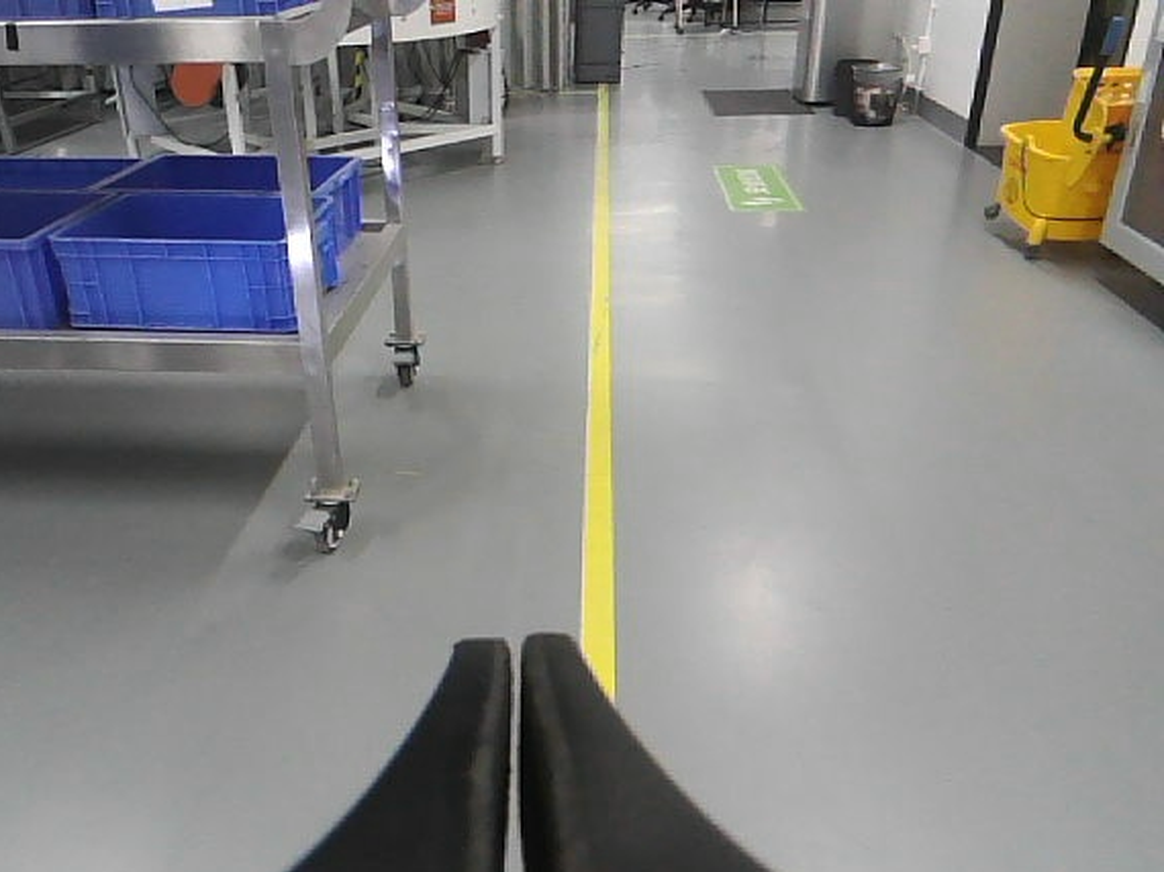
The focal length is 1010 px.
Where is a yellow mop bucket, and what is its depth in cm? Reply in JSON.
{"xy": [1062, 174], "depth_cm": 302.8}
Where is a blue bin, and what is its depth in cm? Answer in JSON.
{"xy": [195, 256], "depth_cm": 169.8}
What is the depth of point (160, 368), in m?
1.726
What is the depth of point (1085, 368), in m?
2.470
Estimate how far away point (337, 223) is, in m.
2.020
